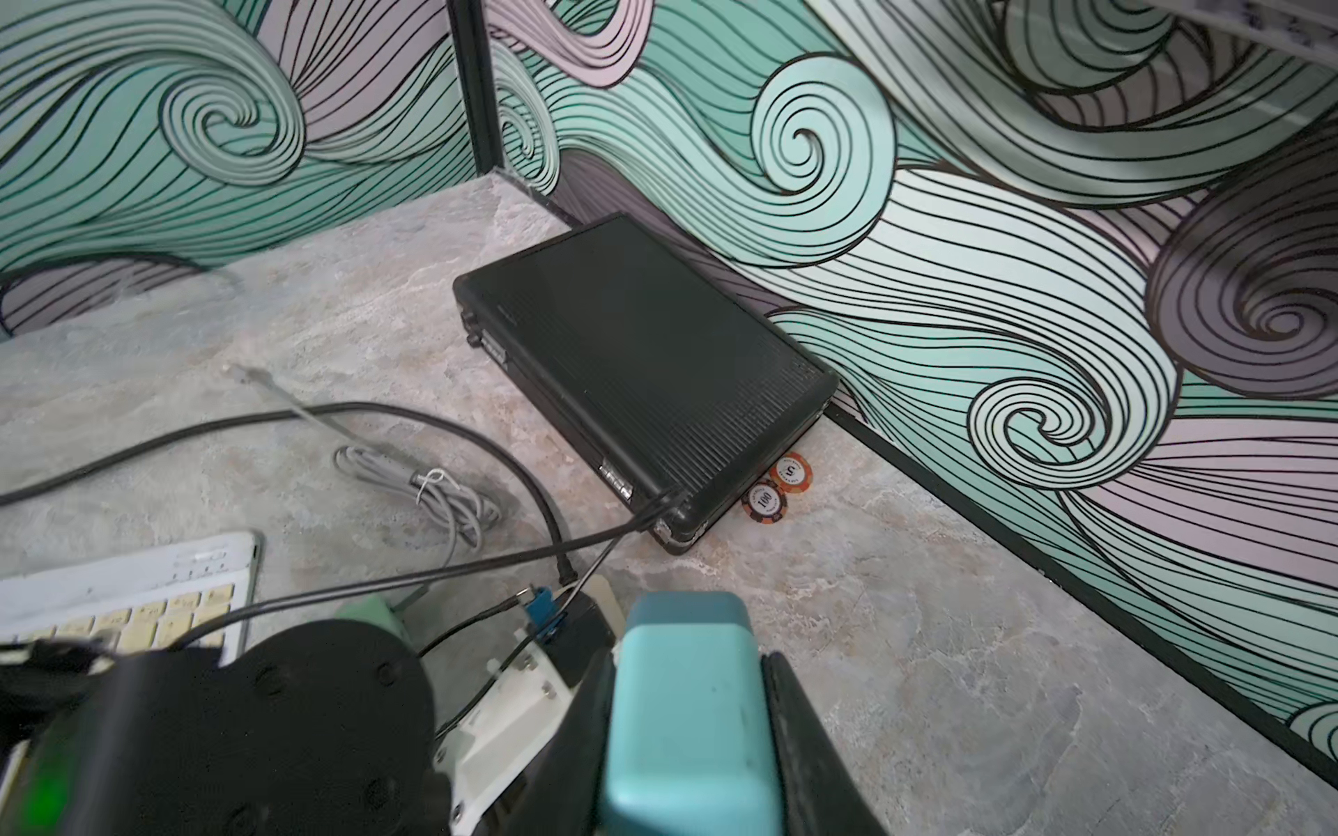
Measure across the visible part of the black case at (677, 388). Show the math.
Actual size: about 29.3 cm
Edge pixels: (536, 247), (762, 473)
Apparent size = sqrt((762 - 536)^2 + (473 - 247)^2) = 320 px
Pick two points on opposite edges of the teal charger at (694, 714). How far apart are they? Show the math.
Actual size: about 2.4 cm
Edge pixels: (612, 714), (768, 714)
Apparent size = 768 - 612 = 156 px
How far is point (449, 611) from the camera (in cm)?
31.5
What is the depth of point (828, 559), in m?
0.392
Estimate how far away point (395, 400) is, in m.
0.401
